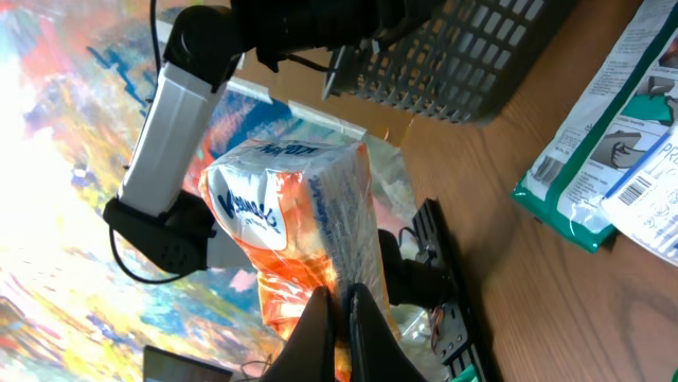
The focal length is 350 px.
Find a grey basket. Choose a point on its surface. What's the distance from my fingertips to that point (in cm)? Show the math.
Where the fingertips would meet: pixel (335, 315), depth ≈ 9.5 cm
Grey basket: pixel (446, 74), depth ≈ 51.4 cm
Forward = object depth - fingertip depth = 51.4 - 9.5 = 41.9 cm
Right of the fingertips ≈ 16.6 cm
Down from the fingertips ≈ -20.6 cm
Distance = √(forward² + right² + down²) = √(41.9² + 16.6² + (-20.6)²) = 49.6 cm
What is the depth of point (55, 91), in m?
0.982
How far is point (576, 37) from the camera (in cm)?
44.6
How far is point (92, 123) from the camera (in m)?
1.037
